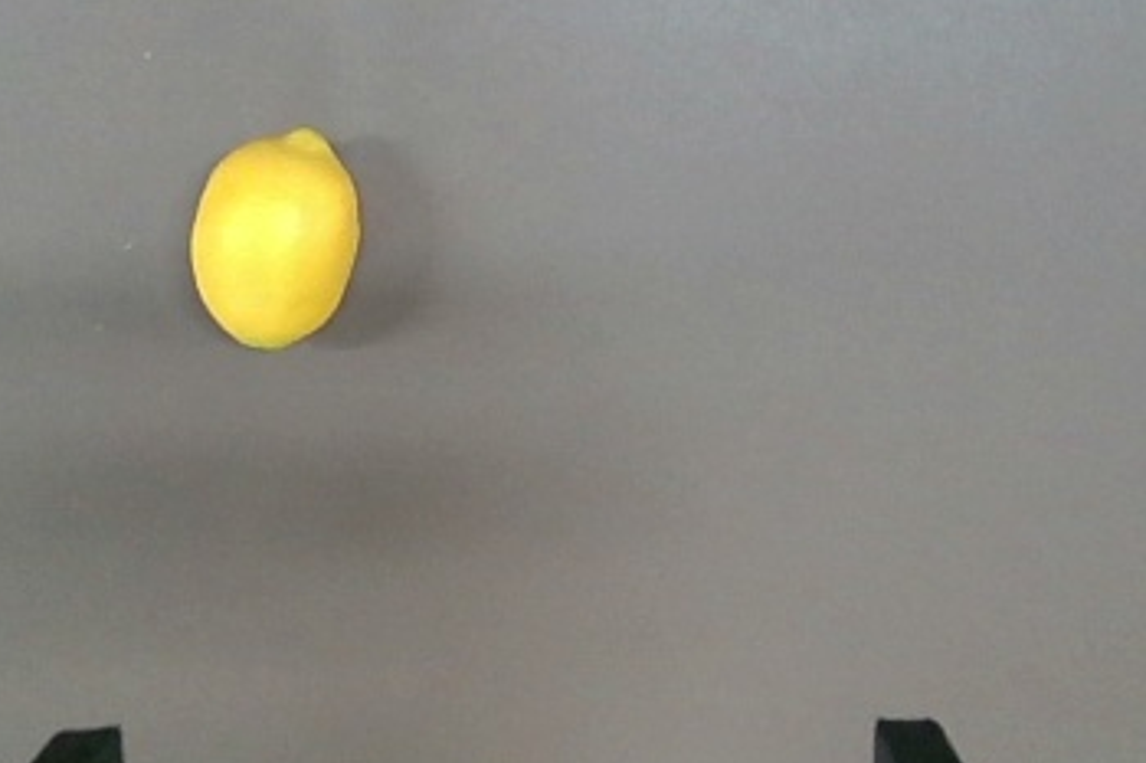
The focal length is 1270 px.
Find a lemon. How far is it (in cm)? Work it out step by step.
Location: (273, 230)
Opposite edges: (275, 139), (275, 348)
Size in pixels = 348 - 139 = 209 px
Actual size ≈ 8.4 cm
Depth = focal length × actual size / size in pixels = 1270 × 8.4 / 209 = 51.0 cm
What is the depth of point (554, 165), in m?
0.54
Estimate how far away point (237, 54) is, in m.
0.54
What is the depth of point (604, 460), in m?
0.56
